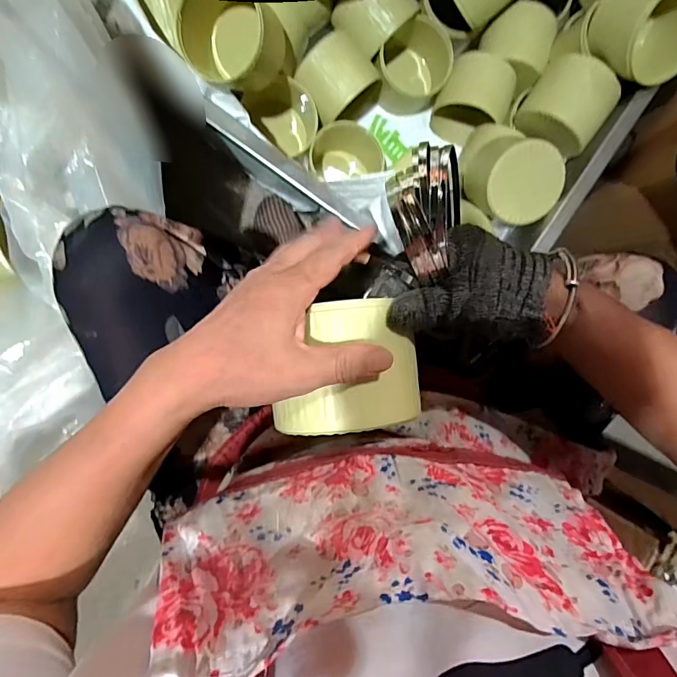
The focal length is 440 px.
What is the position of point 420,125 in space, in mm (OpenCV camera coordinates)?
(135, -348, 711)

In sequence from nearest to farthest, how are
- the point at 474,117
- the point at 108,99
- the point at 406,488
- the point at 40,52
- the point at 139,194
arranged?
the point at 406,488 → the point at 40,52 → the point at 108,99 → the point at 139,194 → the point at 474,117

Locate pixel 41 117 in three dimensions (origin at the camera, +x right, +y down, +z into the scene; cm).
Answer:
(-26.4, -19.6, 38.7)

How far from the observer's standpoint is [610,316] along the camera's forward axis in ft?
0.885

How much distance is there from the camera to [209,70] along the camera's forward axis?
1.912 feet

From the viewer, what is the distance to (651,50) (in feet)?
1.888

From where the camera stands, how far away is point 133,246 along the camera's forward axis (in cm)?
33.8

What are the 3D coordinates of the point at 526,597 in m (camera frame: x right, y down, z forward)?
(0.073, 0.100, 0.169)

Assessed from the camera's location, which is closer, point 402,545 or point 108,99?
point 402,545

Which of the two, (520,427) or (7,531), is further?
(520,427)

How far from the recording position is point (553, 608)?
0.549 feet

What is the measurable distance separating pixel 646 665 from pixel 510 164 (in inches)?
20.75

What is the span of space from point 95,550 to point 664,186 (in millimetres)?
643

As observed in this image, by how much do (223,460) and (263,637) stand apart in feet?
0.809

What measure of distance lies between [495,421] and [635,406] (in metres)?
0.116

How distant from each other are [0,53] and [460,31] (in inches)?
22.39

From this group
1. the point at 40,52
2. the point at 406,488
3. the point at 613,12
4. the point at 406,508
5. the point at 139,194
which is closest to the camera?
the point at 406,508

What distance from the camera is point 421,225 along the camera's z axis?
10.33 inches

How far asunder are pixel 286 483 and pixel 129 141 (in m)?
0.370

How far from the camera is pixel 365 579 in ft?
0.568

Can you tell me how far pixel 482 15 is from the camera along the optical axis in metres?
0.614

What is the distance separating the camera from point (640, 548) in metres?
0.489

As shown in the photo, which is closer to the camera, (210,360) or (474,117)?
(210,360)
